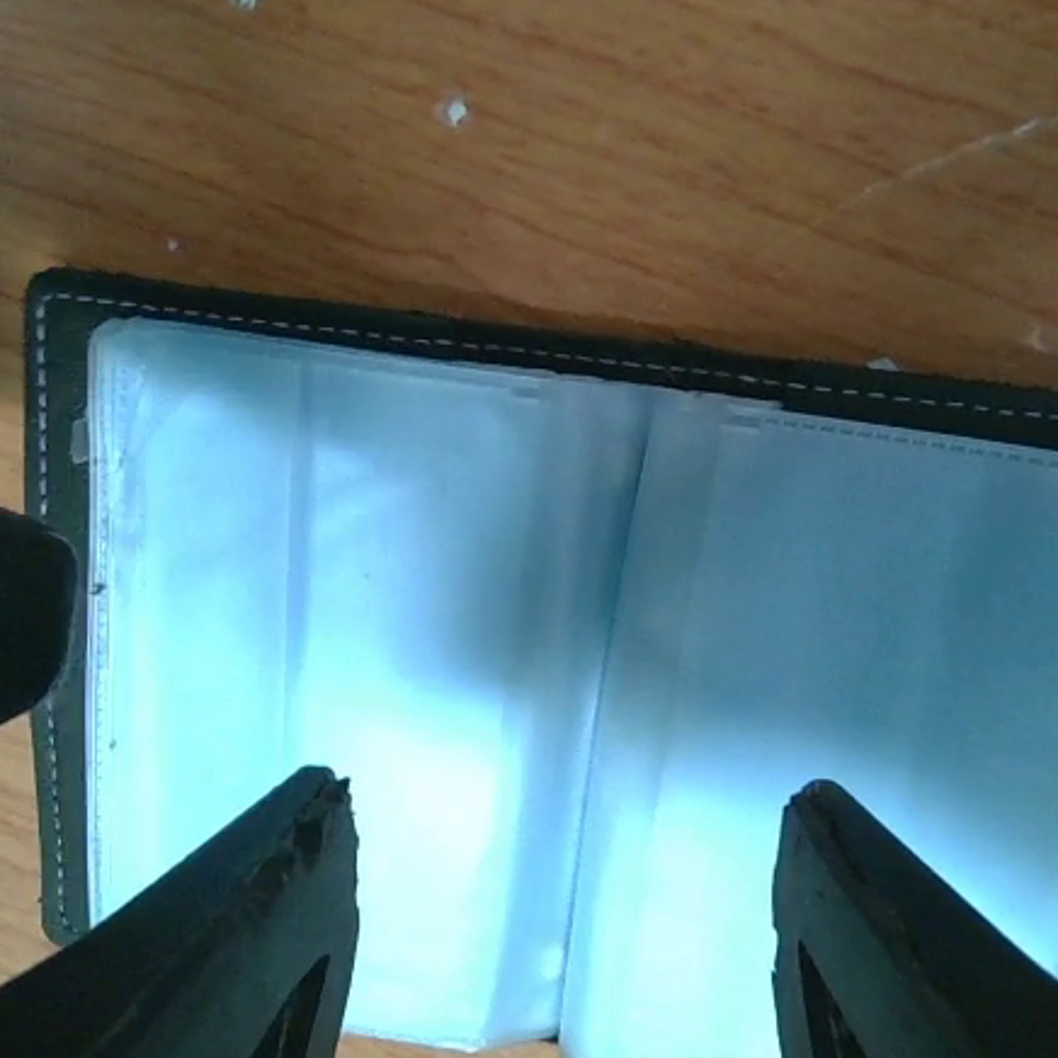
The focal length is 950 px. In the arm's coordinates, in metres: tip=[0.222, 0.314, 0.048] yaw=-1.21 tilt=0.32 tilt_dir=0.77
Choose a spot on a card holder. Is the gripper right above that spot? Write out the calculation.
Card holder: pixel (588, 593)
Spot straight below the gripper: (606, 702)
Gap right in the image ≈ -0.002 m
Gap up in the image ≈ 0.015 m
Image right, in the arm's axes = (cos(yaw), sin(yaw)) = (cos(-1.21), sin(-1.21)) = (0.353, -0.936)
Image up, in the arm's axes = (-sin(yaw), cos(yaw)) = (0.936, 0.353)
Move = gap right · image right + gap up · image up = -0.002 · (0.353, -0.936) + 0.015 · (0.936, 0.353) = (0.013, 0.007) m
Target = tip + move = (0.222, 0.314) + (0.013, 0.007) = (0.235, 0.321) m
Distance to move = √(0.013² + 0.007²) = 0.015 m
Lined up (within 0.02 m)? 0.015 < 0.02, so yes
